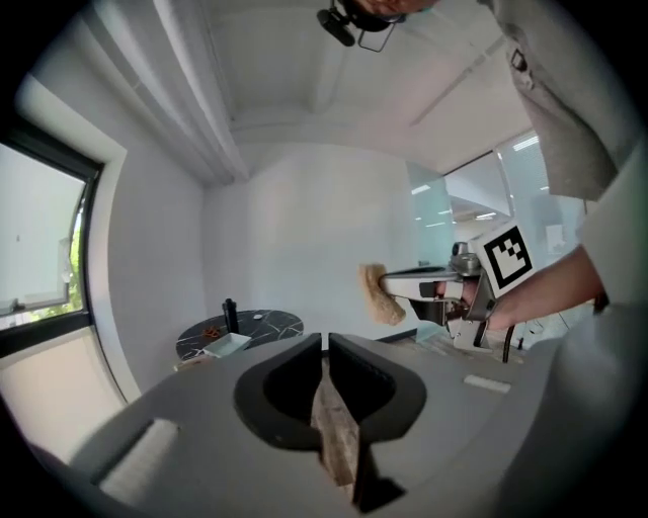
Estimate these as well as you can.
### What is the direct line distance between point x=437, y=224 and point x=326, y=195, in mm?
About 1580 mm

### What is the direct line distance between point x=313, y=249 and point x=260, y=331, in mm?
About 873 mm

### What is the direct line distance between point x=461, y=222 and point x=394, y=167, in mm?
About 1375 mm

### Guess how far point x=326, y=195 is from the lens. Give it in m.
About 1.523 m

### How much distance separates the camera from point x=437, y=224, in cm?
About 179.6 cm

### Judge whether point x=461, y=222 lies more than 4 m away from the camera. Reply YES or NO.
NO

